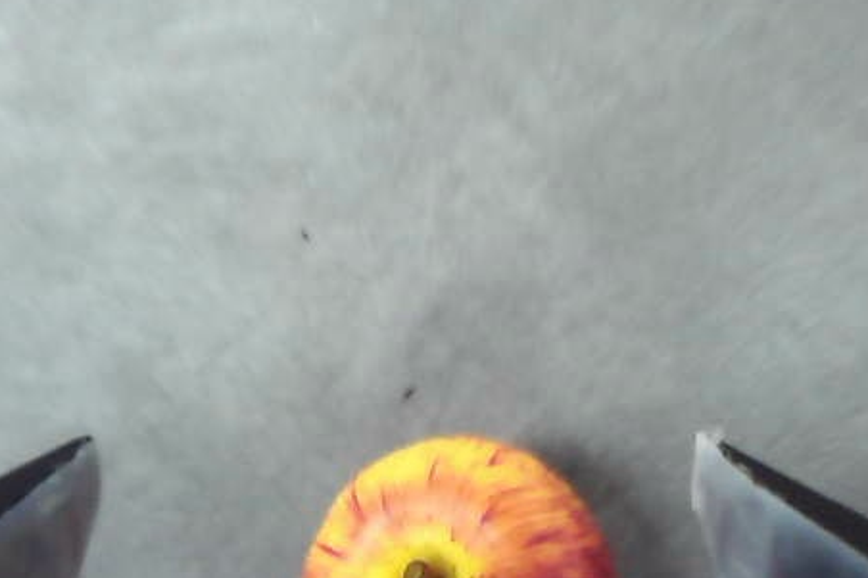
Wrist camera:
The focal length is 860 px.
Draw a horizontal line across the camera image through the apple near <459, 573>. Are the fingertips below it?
No.
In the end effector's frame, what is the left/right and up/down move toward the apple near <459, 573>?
0.011 m to the right and 0.045 m down, roughly.
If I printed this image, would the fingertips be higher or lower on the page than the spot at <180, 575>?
The fingertips are higher in the image.
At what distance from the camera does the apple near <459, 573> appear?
Approximately 0.177 m.
